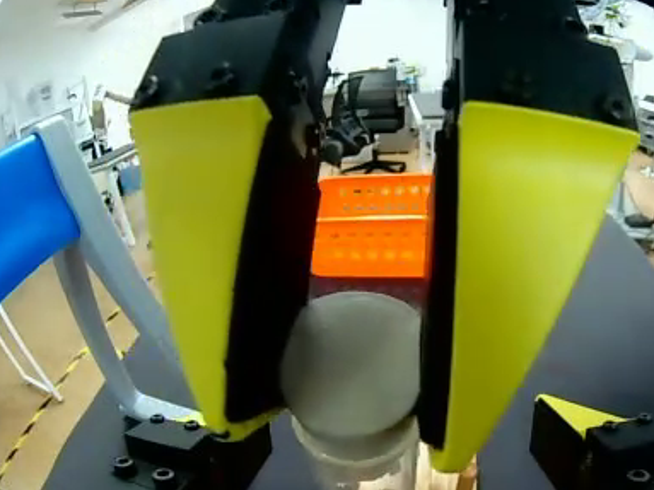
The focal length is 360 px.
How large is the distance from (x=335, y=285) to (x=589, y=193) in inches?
15.53

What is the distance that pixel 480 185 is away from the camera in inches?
2.59

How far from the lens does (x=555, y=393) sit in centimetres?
24.6

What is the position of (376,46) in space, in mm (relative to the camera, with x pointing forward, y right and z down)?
(4459, 564, -2751)

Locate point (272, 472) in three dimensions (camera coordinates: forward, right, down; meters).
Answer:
(0.240, -0.050, 0.173)

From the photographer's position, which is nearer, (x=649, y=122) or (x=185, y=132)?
(x=185, y=132)

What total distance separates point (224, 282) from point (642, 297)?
472 millimetres

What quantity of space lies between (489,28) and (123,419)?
408mm

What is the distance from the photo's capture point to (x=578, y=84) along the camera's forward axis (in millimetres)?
61

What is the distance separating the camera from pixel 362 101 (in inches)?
120.05

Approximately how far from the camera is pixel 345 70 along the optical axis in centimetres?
474.4

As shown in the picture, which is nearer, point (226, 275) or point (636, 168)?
point (226, 275)

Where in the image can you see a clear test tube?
(357, 472)

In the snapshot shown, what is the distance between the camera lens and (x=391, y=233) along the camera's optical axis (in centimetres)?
40.0

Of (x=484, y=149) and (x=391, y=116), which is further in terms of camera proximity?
(x=391, y=116)

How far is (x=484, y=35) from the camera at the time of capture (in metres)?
0.067

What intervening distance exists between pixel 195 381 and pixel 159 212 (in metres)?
0.039

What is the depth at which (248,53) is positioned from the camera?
7.4 cm
